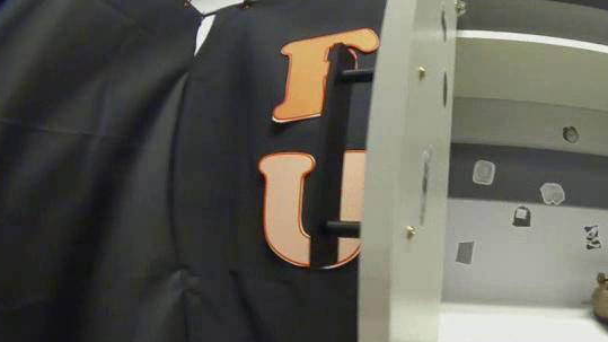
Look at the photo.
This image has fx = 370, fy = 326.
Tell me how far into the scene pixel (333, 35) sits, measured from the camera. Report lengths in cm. Roughly 102.9 centimeters from the viewpoint.
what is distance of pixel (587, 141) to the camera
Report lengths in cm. Looks like 55.9 centimeters.
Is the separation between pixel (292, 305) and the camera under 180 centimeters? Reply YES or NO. YES.
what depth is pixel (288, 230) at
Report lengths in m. It's 0.917 meters away.
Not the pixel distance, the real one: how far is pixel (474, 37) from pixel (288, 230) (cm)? Best guess: 66.9 centimeters.
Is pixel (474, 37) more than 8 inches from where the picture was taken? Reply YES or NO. YES.
